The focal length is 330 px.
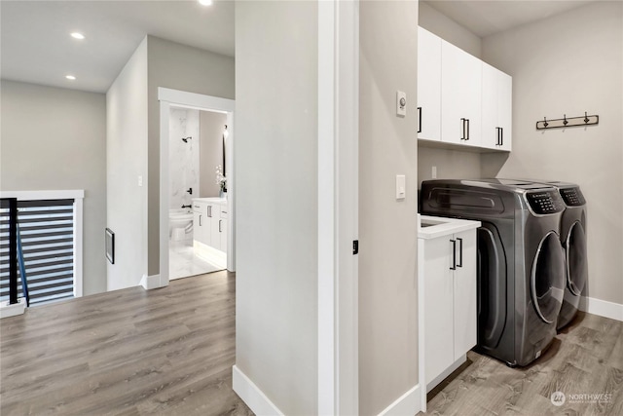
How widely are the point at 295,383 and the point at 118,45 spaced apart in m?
3.86

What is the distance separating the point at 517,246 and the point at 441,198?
0.64 m

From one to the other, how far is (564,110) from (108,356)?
4.09 metres

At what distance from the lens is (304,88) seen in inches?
51.2

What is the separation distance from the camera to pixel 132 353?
2.22m

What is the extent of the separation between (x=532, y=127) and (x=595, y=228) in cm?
104

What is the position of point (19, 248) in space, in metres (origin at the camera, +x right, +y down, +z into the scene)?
(-2.90, 0.41, 3.31)

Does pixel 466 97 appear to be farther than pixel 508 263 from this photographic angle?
Yes

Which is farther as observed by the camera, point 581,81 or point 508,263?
point 581,81

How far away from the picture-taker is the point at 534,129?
312cm

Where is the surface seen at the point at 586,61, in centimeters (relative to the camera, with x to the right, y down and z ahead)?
(234, -124, 283)

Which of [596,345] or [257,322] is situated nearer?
[257,322]

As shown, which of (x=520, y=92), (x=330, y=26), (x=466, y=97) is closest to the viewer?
(x=330, y=26)

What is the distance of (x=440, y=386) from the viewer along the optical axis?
6.09 ft

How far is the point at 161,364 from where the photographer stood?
6.83 ft

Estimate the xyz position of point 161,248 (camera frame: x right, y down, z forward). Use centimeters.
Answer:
(-158, 43, 349)

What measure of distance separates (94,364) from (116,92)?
3983mm

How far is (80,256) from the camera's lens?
17.3 ft

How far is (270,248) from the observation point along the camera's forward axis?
1.52 metres

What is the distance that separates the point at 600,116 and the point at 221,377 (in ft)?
11.5

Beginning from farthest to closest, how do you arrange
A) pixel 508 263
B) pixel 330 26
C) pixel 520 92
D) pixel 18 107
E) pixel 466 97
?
pixel 18 107 → pixel 520 92 → pixel 466 97 → pixel 508 263 → pixel 330 26

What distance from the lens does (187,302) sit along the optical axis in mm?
3125

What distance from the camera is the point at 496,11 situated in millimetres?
2889
